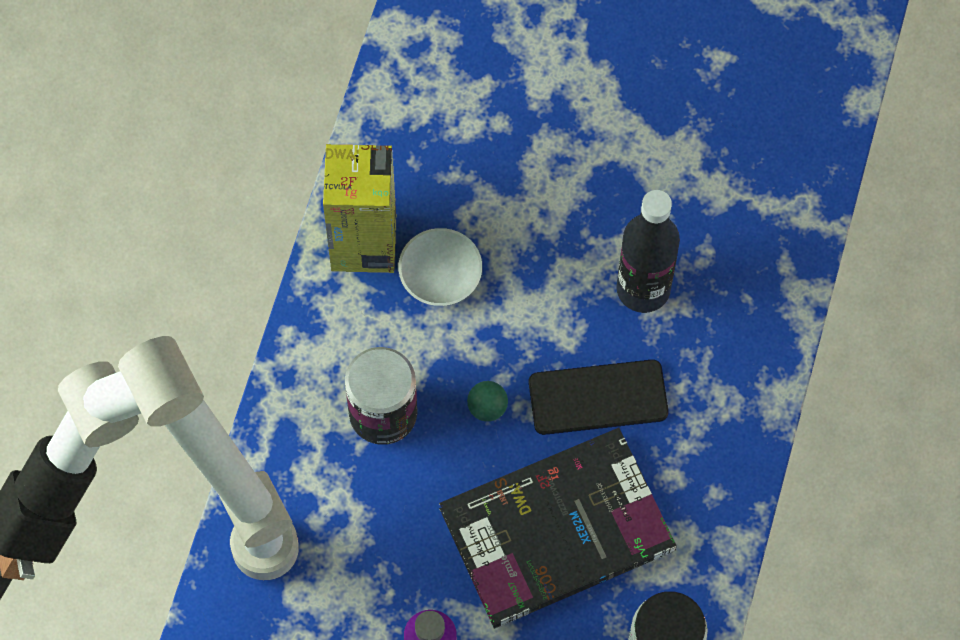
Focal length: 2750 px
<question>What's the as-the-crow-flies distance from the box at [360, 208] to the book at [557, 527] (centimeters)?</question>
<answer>40 centimetres</answer>
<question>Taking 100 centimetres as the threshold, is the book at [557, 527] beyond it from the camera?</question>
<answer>Yes</answer>
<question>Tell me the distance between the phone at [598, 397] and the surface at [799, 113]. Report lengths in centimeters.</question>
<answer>41 centimetres</answer>
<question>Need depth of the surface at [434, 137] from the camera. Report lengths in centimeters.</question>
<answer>309 centimetres</answer>
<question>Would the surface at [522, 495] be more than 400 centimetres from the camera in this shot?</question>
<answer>No</answer>
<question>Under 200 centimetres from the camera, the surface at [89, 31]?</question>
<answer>No</answer>
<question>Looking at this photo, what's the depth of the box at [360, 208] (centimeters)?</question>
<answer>287 centimetres</answer>
